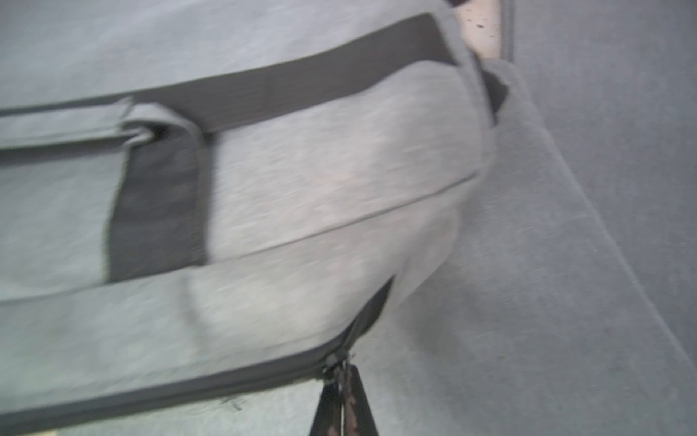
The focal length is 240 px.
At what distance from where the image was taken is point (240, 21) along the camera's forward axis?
132mm

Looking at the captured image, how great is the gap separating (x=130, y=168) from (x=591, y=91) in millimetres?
280

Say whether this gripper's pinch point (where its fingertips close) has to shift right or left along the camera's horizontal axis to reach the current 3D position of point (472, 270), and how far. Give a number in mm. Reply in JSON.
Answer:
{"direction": "right", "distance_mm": 72}

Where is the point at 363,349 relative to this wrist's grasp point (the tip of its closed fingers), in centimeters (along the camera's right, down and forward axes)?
(1.0, 1.4, 4.2)

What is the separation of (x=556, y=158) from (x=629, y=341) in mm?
100

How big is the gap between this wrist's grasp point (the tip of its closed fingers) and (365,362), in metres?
0.047

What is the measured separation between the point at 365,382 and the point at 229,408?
8.0 centimetres

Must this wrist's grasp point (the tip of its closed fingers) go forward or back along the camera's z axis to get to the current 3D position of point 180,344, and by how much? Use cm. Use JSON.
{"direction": "back", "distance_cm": 2.1}

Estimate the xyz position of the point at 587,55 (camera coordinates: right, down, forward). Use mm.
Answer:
(179, -118, 180)

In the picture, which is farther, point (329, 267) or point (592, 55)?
point (592, 55)

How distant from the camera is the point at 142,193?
9.5 centimetres

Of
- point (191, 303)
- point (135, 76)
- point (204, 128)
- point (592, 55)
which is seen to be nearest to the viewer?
point (191, 303)

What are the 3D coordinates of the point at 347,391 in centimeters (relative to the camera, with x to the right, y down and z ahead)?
(0.1, 4.8, 7.6)

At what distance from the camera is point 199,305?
0.252 ft

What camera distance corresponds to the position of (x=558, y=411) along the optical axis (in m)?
0.120

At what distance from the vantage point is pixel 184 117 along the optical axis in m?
0.106

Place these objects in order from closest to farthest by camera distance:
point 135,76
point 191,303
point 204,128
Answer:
point 191,303 < point 204,128 < point 135,76

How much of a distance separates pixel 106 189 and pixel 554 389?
221mm

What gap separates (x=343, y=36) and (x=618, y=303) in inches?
7.57

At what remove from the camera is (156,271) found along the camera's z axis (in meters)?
0.082

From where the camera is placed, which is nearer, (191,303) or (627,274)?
(191,303)

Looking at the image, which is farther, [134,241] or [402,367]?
[402,367]

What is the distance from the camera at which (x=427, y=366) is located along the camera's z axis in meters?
0.132

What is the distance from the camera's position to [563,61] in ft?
0.593

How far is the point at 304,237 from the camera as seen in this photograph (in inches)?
3.39

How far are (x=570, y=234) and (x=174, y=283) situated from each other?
0.196 meters

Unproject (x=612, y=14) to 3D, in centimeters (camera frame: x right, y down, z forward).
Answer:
(20.5, -15.2, 18.7)
